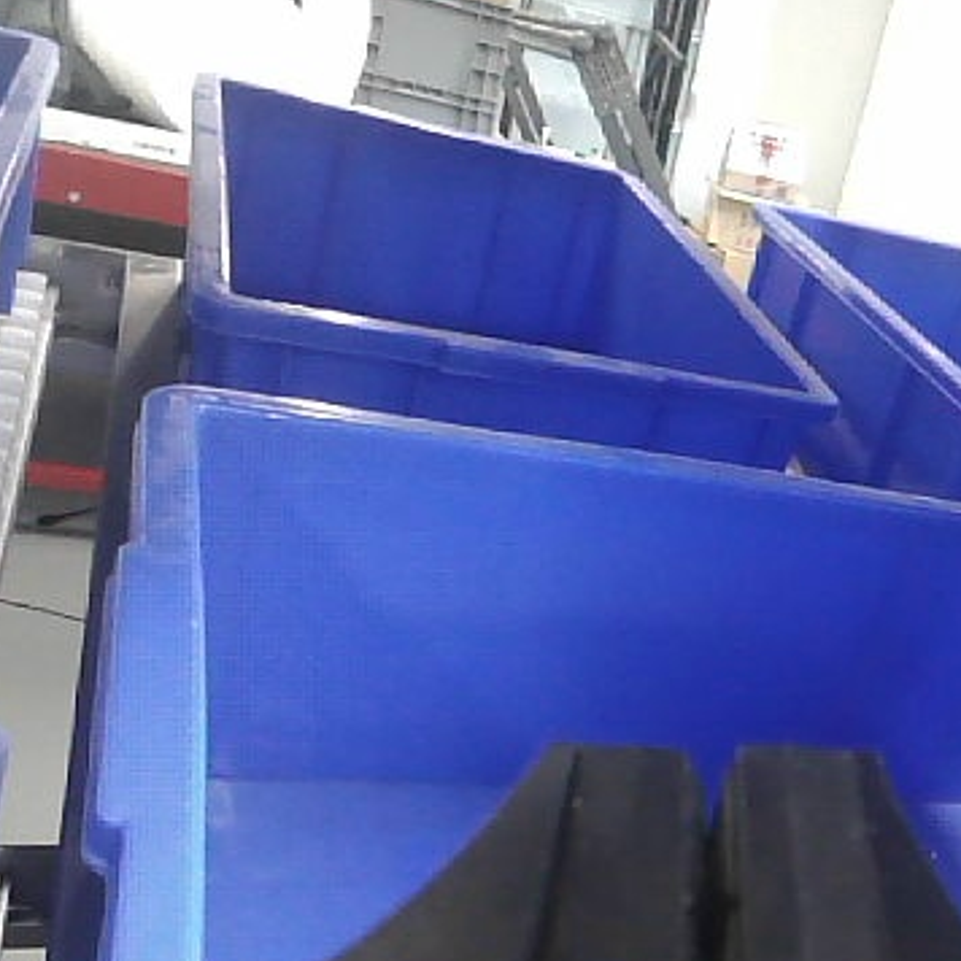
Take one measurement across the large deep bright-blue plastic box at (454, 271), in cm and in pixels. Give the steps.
Physical size ≈ 33.5 cm
Opposite edges: (190, 228), (765, 322)
Size in pixels = √((765 − 190)² + (322 − 228)²) = 583 px
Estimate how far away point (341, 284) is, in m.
1.057
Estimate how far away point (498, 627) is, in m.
0.563
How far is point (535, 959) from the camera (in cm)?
8.6
